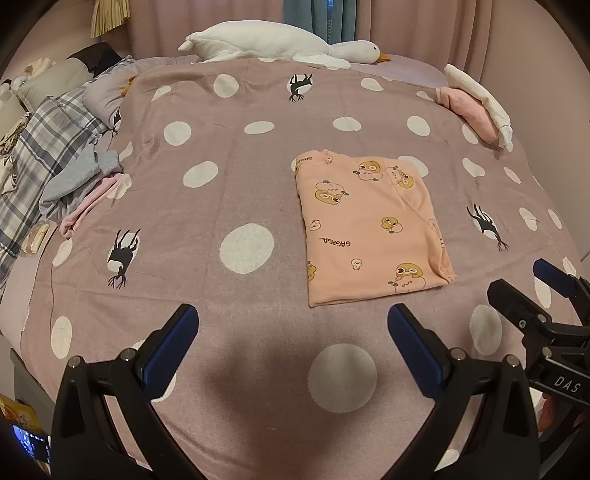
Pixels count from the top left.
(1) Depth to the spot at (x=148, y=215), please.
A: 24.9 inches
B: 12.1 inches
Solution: B: 12.1 inches
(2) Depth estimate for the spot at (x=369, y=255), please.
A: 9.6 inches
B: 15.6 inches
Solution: A: 9.6 inches
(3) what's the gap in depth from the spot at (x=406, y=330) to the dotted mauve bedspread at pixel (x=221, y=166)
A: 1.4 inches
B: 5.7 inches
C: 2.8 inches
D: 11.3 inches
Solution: D: 11.3 inches
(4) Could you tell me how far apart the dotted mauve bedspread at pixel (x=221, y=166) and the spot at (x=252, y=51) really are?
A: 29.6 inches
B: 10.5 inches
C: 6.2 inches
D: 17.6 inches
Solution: D: 17.6 inches
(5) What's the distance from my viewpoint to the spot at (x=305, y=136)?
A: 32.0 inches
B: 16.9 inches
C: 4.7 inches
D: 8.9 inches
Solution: B: 16.9 inches
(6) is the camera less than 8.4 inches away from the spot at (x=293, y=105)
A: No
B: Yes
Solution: A: No
